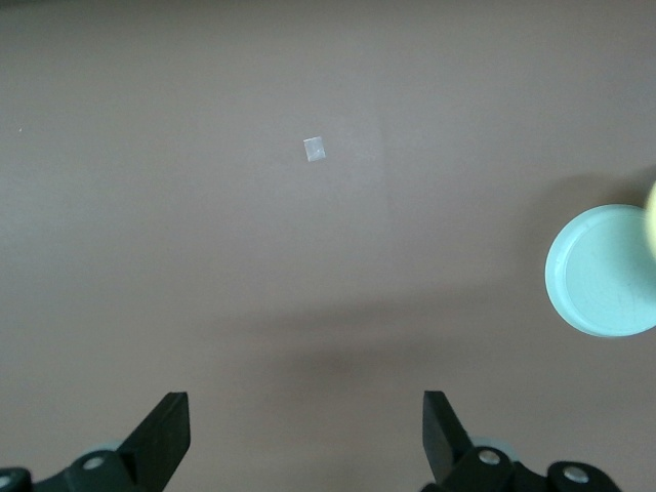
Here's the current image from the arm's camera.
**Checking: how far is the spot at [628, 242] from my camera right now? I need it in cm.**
I'd say 51.2 cm.

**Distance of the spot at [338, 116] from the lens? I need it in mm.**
Close to 528 mm.

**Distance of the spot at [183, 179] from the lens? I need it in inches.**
About 21.6 in.

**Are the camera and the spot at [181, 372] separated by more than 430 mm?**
yes

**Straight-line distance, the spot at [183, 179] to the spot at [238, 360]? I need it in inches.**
The distance is about 10.5 in.

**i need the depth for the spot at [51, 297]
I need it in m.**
0.578 m, roughly.

